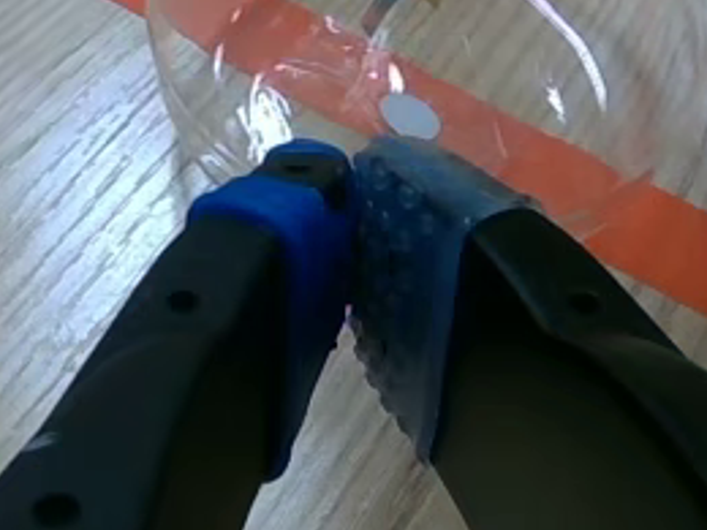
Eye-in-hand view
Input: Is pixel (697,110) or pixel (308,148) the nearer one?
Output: pixel (308,148)
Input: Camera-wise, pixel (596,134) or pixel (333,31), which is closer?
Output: pixel (596,134)
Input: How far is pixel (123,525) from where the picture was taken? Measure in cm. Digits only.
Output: 7.9
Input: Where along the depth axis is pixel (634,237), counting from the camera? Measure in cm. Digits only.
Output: 19.0
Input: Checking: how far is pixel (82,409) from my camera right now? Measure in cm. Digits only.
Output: 9.1
